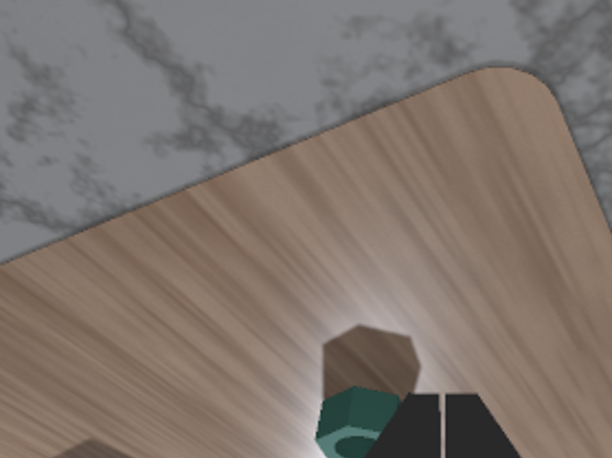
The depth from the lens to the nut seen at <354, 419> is 0.18 m.
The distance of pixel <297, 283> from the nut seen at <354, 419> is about 0.05 m.
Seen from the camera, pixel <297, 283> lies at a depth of 0.16 m.
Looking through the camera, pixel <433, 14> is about 0.10 m away.
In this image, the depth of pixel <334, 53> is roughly 0.11 m.
